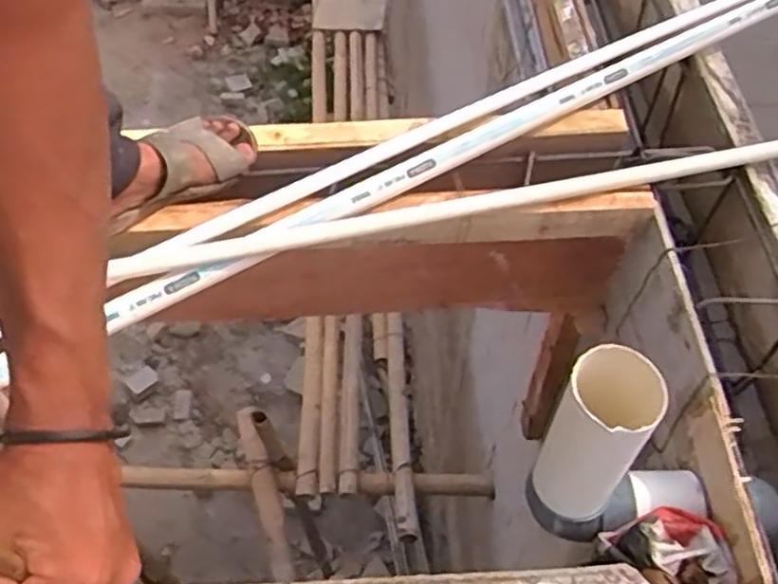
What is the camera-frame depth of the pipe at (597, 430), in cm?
69.6
